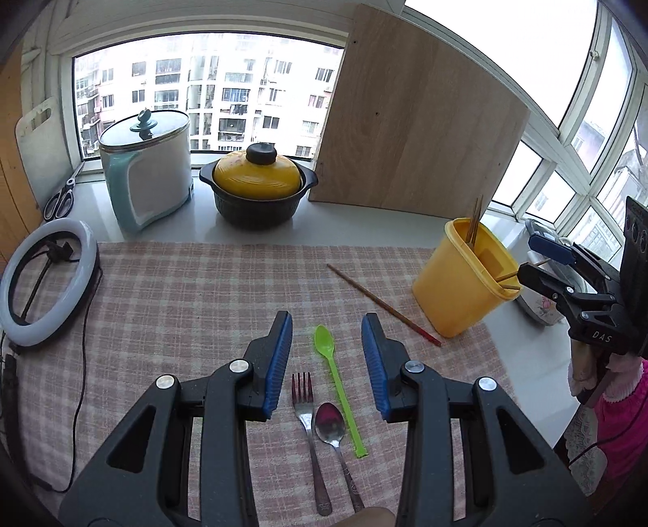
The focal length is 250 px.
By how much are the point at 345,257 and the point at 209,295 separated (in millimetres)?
227

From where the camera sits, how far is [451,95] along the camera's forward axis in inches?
15.49

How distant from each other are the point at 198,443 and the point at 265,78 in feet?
2.000

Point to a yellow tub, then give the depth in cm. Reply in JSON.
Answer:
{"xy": [466, 279], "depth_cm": 29.3}

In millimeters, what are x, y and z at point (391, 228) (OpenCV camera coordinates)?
(142, -60, 522)

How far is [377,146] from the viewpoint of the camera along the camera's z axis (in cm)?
45.3

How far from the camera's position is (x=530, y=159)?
0.694m

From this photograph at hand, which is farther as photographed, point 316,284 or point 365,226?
point 365,226

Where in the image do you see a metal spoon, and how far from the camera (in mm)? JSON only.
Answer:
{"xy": [334, 426], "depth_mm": 229}

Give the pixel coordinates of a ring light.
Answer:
(44, 275)

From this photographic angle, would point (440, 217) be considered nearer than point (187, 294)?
No

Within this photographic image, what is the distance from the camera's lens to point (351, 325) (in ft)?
1.100

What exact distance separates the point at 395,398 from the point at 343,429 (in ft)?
0.734

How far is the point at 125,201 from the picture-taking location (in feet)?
0.850

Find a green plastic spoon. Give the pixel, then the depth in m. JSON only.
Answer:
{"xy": [336, 380], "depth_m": 0.271}

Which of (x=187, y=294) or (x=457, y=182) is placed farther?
(x=457, y=182)

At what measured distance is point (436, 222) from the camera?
602mm

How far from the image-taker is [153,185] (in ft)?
1.004

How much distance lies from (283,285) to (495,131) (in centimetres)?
62.3

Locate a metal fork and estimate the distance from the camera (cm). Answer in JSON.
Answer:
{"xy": [310, 429], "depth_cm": 22.6}

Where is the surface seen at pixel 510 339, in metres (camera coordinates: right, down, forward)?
(0.383, 0.172, 0.393)

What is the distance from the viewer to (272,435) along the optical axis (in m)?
0.213

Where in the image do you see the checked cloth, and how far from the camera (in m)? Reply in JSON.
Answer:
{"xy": [181, 292], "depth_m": 0.294}
